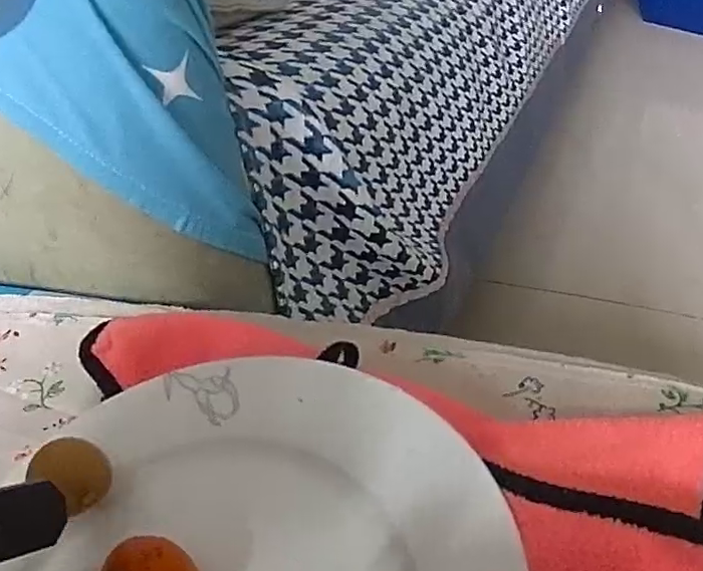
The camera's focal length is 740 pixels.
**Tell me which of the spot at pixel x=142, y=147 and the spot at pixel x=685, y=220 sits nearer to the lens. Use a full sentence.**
Looking at the spot at pixel x=142, y=147 and the spot at pixel x=685, y=220, what sits nearer the lens is the spot at pixel x=142, y=147.

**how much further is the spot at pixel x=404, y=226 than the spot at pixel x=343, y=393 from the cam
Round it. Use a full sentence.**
Along the viewing axis, the spot at pixel x=404, y=226 lies beyond the spot at pixel x=343, y=393 by 0.27 m.

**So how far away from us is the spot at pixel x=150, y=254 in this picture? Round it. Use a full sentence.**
The spot at pixel x=150, y=254 sits 0.36 m from the camera.

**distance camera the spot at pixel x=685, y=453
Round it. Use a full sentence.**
The image puts the spot at pixel x=685, y=453 at a depth of 0.20 m.

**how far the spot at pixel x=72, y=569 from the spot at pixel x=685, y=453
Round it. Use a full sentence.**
A string stretched from the spot at pixel x=72, y=569 to the spot at pixel x=685, y=453 would measure 0.20 m.

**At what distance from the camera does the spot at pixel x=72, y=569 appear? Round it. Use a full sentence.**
The distance between the lens and the spot at pixel x=72, y=569 is 0.23 m.

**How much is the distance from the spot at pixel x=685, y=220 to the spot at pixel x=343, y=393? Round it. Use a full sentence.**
The real-world distance between the spot at pixel x=685, y=220 and the spot at pixel x=343, y=393 is approximately 0.80 m.

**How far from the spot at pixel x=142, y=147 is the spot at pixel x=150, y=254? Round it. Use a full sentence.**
distance from the spot at pixel x=150, y=254 to the spot at pixel x=142, y=147 is roughly 0.06 m

